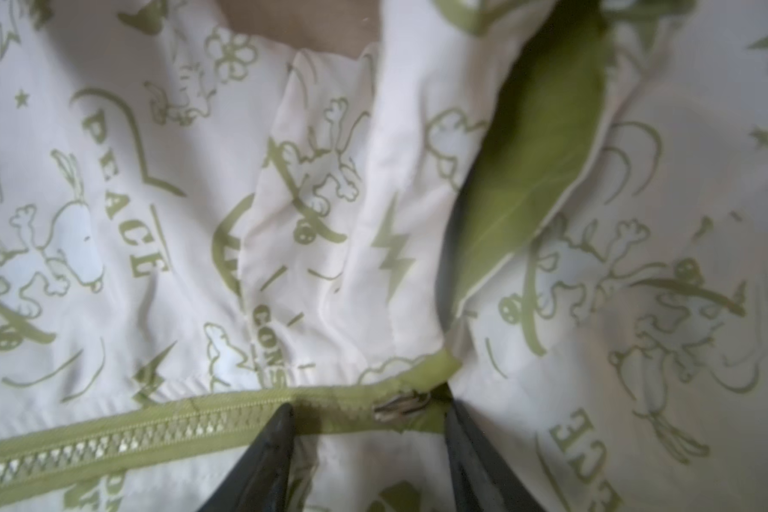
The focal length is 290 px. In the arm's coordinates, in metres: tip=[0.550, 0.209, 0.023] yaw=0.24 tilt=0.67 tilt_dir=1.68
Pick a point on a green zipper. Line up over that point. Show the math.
Green zipper: at (124, 441)
Spot straight below the gripper: (370, 419)
Gap right in the picture ≈ -0.079 m
Gap up in the picture ≈ -0.005 m
Picture right, in the arm's axes = (cos(yaw), sin(yaw)) = (cos(0.24), sin(0.24)) = (0.971, 0.238)
Picture up, in the arm's axes = (-sin(yaw), cos(yaw)) = (-0.238, 0.971)
Move = gap right · picture right + gap up · picture up = -0.079 · (0.971, 0.238) + (-0.005) · (-0.238, 0.971) = (-0.076, -0.024) m
Target = tip + move = (0.550, 0.209) + (-0.076, -0.024) = (0.474, 0.185) m
Distance to move = √((-0.076)² + (-0.024)²) = 0.080 m
Already lined up (within 0.02 m)? 0.080 ≥ 0.02, so no
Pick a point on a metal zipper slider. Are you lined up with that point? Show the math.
Metal zipper slider: at (409, 402)
Spot straight below the gripper: (370, 419)
Gap right in the picture ≈ 0.013 m
Gap up in the picture ≈ 0.006 m
Picture right, in the arm's axes = (cos(yaw), sin(yaw)) = (cos(0.24), sin(0.24)) = (0.971, 0.238)
Picture up, in the arm's axes = (-sin(yaw), cos(yaw)) = (-0.238, 0.971)
Move = gap right · picture right + gap up · picture up = 0.013 · (0.971, 0.238) + 0.006 · (-0.238, 0.971) = (0.011, 0.009) m
Target = tip + move = (0.550, 0.209) + (0.011, 0.009) = (0.561, 0.218) m
Distance to move = √(0.011² + 0.009²) = 0.014 m
Lined up (within 0.02 m)? 0.014 < 0.02, so yes
